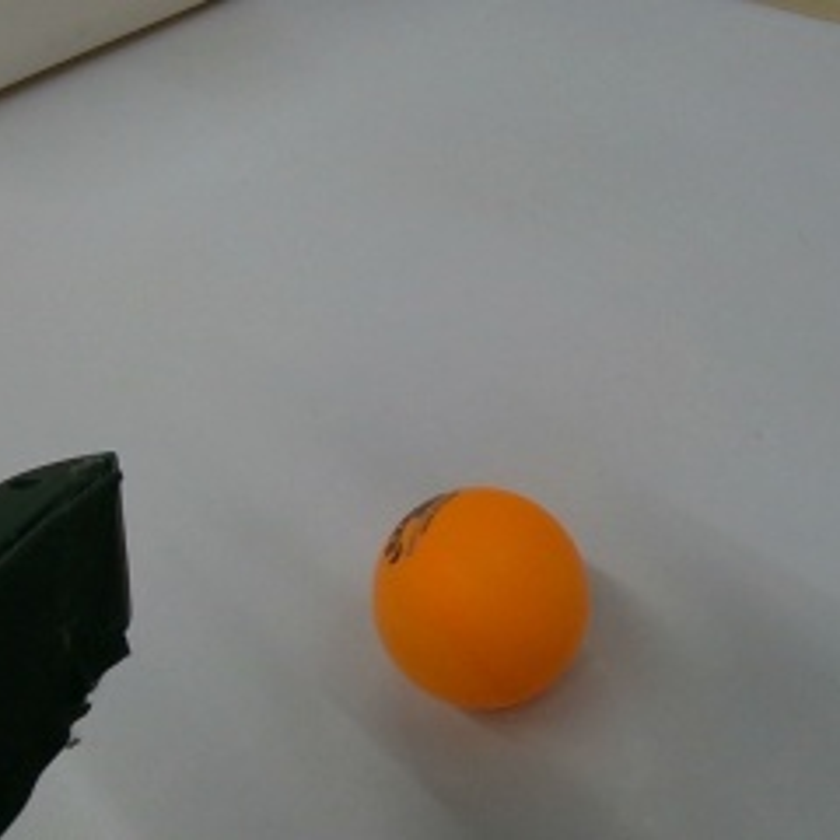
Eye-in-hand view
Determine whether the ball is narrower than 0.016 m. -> No
